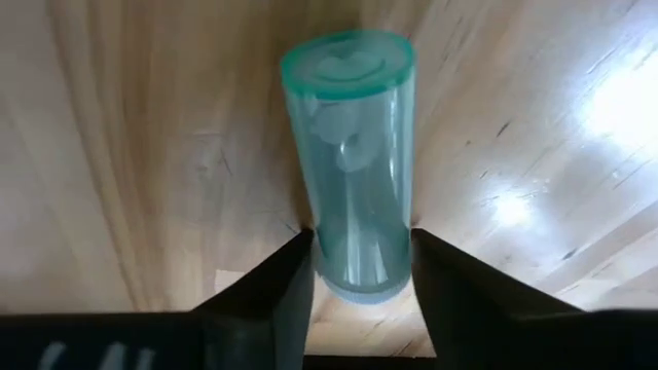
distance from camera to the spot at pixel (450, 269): 76 millimetres
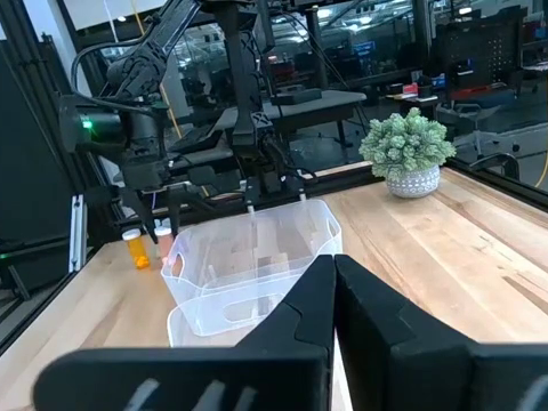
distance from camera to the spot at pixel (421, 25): 3418 millimetres
